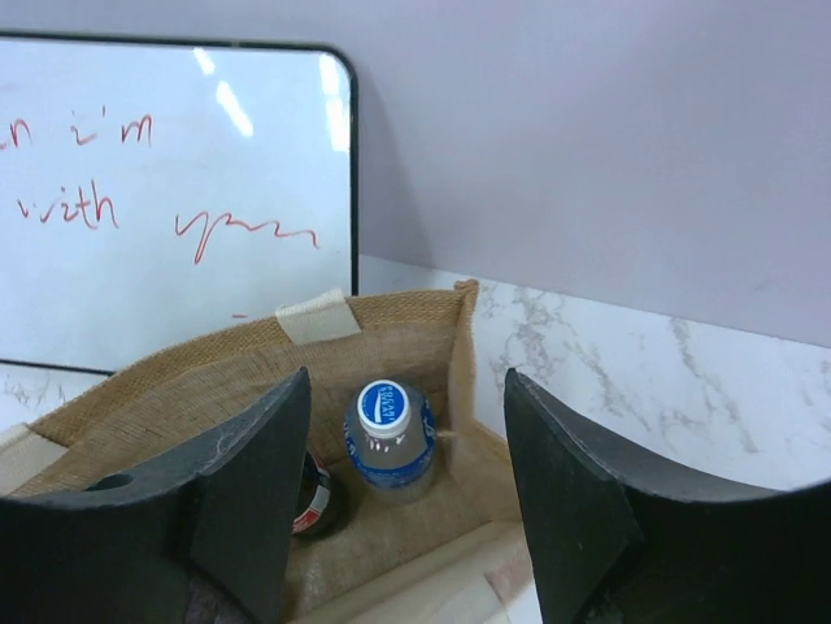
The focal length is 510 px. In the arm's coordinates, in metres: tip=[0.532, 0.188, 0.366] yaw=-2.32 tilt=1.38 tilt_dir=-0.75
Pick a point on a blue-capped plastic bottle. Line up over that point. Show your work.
Blue-capped plastic bottle: pixel (391, 423)
Where the gripper would land: (414, 528)
Gap right in the image ≈ -0.010 m
Gap up in the image ≈ 0.032 m
Image right, in the arm's axes = (cos(yaw), sin(yaw)) = (cos(-2.32), sin(-2.32)) = (-0.681, -0.732)
Image up, in the arm's axes = (-sin(yaw), cos(yaw)) = (0.732, -0.681)
Move = gap right · image right + gap up · image up = -0.010 · (-0.681, -0.732) + 0.032 · (0.732, -0.681) = (0.030, -0.014) m
Target = tip + move = (0.532, 0.188) + (0.030, -0.014) = (0.562, 0.174) m
Length of the move = √(0.030² + (-0.014)²) = 0.033 m
Lined up before moving (within 0.02 m)? 0.033 ≥ 0.02, so no
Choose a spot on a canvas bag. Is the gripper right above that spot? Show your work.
Canvas bag: pixel (410, 337)
Where the gripper would land: (414, 528)
Gap right in the image ≈ 0.002 m
Gap up in the image ≈ 0.081 m
Image right, in the arm's axes = (cos(yaw), sin(yaw)) = (cos(-2.32), sin(-2.32)) = (-0.681, -0.732)
Image up, in the arm's axes = (-sin(yaw), cos(yaw)) = (0.732, -0.681)
Move = gap right · image right + gap up · image up = 0.002 · (-0.681, -0.732) + 0.081 · (0.732, -0.681) = (0.058, -0.057) m
Target = tip + move = (0.532, 0.188) + (0.058, -0.057) = (0.590, 0.131) m
Length of the move = √(0.058² + (-0.057)²) = 0.081 m
Lined up (within 0.02 m)? 0.081 ≥ 0.02, so no
